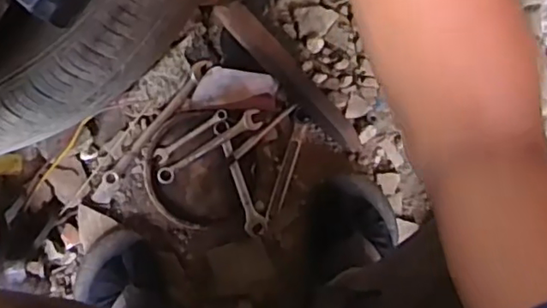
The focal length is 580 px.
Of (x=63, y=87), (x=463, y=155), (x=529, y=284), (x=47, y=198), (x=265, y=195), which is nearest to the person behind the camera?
(x=529, y=284)

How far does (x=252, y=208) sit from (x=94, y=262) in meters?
0.191

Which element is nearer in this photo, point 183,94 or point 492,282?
point 492,282

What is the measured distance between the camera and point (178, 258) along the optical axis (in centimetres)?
67.6

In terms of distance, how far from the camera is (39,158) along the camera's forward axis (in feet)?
2.098

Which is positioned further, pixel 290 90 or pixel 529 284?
pixel 290 90

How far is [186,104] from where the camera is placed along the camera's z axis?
68.0 centimetres

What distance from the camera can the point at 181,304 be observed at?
26.43 inches

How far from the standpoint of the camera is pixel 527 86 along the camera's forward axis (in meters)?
0.313

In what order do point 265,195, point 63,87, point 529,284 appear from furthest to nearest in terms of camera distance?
point 265,195
point 63,87
point 529,284

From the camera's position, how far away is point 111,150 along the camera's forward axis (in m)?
0.655

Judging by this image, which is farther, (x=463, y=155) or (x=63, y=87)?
(x=63, y=87)

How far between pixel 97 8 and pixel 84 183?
0.229 meters

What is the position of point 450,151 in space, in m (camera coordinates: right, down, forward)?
(0.088, -0.002, 0.315)

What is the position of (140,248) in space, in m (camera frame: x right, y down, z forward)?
(-0.150, 0.105, 0.640)

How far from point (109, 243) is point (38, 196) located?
0.314 ft

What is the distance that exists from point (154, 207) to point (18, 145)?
0.184 metres

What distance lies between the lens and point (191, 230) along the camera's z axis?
677 mm

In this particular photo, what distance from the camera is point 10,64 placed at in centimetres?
49.8

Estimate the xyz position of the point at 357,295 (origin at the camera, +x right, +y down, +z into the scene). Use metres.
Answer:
(0.073, 0.128, 0.551)

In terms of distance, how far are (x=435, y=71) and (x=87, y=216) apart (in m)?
0.464

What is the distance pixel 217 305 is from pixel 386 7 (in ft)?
1.519

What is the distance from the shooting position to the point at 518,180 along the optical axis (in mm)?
304
